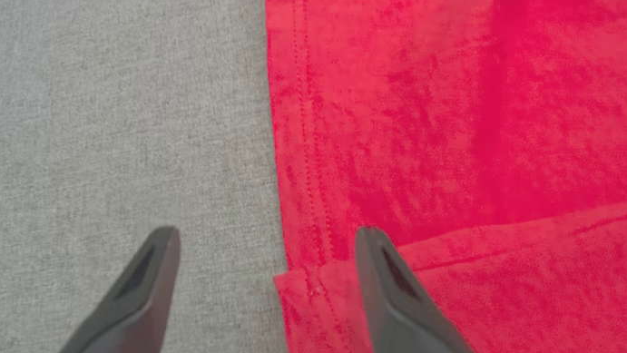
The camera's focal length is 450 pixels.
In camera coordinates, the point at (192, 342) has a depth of 15 centimeters.
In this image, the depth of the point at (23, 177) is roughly 18 centimeters.
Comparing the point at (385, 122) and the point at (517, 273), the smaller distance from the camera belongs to the point at (517, 273).
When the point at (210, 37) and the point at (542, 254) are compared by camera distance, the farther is the point at (210, 37).
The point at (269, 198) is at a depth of 17 centimeters.
